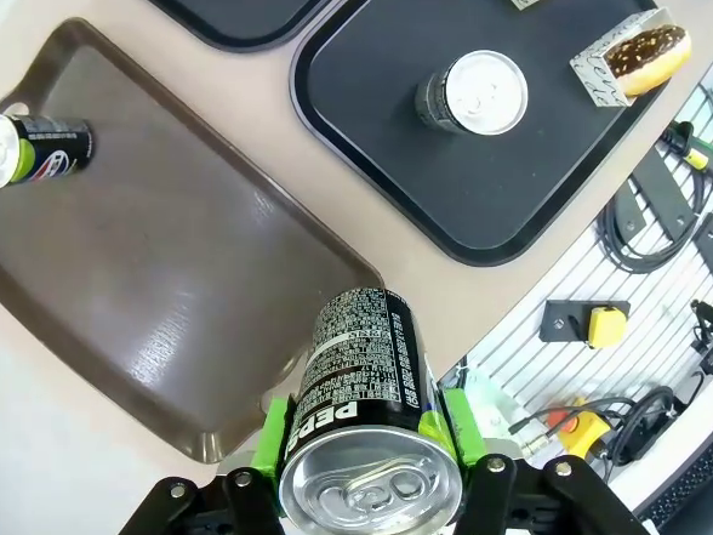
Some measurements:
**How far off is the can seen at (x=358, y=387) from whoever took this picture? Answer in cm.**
About 12.6cm

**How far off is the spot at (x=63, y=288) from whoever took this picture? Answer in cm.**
About 37.5cm

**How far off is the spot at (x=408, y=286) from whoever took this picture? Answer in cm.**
About 39.8cm

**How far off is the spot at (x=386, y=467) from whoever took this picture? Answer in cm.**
About 10.8cm

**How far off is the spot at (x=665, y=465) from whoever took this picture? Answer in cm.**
About 64.7cm

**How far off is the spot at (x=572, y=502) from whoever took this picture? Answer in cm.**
About 9.0cm

